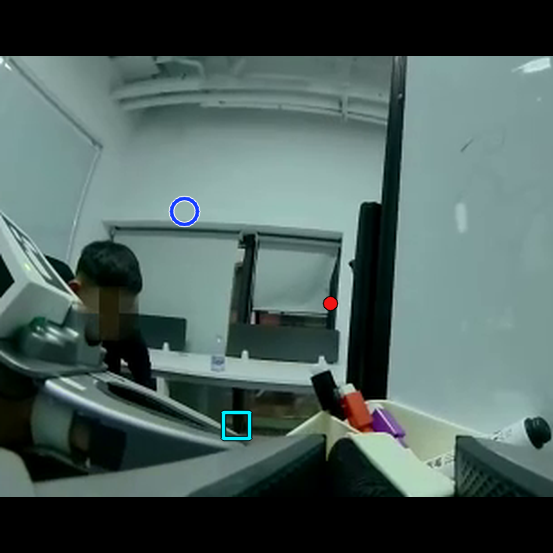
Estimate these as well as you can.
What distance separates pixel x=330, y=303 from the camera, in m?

Looks like 2.31 m.

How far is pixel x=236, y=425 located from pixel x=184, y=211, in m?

1.86 m

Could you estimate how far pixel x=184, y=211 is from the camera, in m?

That's 2.47 m.

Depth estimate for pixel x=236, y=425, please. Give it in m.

Roughly 2.29 m.

